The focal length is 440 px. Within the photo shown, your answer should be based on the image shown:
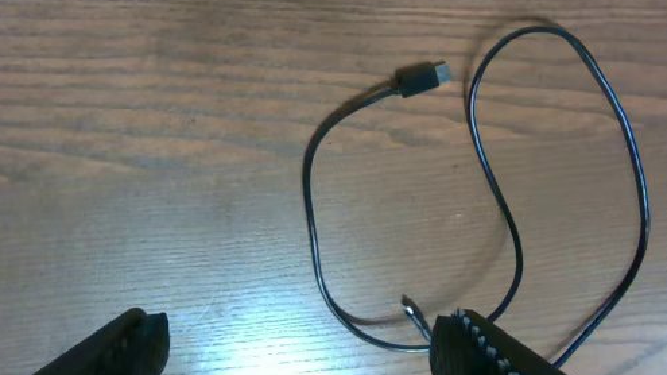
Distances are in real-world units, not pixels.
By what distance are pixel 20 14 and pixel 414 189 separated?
26.9cm

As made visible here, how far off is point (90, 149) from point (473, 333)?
249mm

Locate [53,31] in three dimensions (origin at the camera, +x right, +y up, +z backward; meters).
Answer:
(-0.165, 0.092, -0.244)

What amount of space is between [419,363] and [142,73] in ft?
0.909

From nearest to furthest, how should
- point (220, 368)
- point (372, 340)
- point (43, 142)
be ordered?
point (43, 142) → point (220, 368) → point (372, 340)

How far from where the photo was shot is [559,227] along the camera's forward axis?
34.6cm

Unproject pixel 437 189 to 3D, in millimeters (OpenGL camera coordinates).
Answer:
(73, -1, -317)

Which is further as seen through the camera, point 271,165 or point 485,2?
point 485,2

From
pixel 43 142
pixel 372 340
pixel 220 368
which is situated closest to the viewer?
pixel 43 142

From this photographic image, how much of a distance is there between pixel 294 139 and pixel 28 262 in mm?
181

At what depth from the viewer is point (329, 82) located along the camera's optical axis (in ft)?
0.948

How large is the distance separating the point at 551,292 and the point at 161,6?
0.346 metres

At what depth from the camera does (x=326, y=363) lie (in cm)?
31.0

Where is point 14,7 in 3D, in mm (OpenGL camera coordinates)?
(-185, 104, -237)

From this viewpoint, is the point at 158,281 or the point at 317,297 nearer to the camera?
the point at 158,281

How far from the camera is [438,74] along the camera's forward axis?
1.000ft

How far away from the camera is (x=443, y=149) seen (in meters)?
0.315

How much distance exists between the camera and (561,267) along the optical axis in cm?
35.0

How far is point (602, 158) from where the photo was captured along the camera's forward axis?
0.349 m

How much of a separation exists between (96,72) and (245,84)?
0.295 ft

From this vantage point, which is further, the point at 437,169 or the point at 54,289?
the point at 437,169

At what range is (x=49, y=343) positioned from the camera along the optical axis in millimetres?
262

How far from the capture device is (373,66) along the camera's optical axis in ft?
0.969
